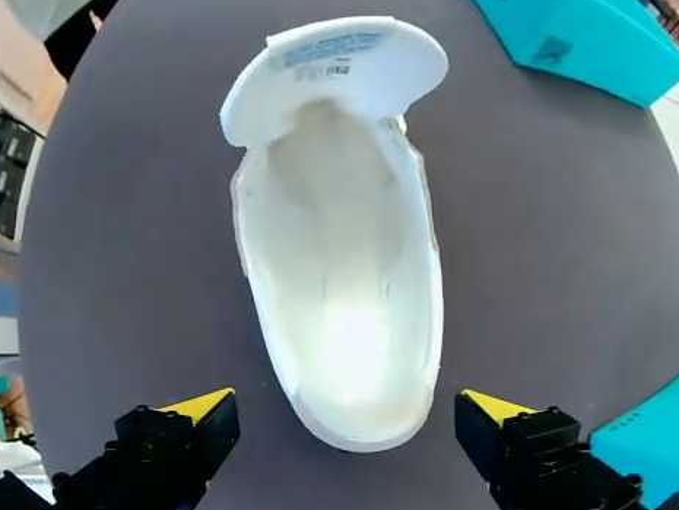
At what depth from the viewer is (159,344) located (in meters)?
0.213

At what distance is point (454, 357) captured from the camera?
20.8 cm

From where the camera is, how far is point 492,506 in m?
0.177

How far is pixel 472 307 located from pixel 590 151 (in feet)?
0.800

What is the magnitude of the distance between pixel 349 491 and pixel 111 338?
243 millimetres

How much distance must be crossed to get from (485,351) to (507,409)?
0.148m

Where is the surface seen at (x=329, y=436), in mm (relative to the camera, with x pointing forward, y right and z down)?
(96, -4, 64)

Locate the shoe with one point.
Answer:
(338, 260)

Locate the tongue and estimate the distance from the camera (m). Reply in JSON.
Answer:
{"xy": [338, 56], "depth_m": 0.087}

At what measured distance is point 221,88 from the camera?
264mm

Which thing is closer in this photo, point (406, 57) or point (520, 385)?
point (406, 57)

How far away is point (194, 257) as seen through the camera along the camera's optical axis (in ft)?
0.745

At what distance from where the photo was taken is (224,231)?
231mm

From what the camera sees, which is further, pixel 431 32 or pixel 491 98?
pixel 431 32

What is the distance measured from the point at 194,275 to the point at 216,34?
0.983 ft

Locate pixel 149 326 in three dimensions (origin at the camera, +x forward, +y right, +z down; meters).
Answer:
(0.216, -0.159, 0.056)

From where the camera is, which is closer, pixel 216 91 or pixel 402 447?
pixel 402 447

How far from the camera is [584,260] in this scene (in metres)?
0.220

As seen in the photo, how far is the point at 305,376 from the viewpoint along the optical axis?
120mm
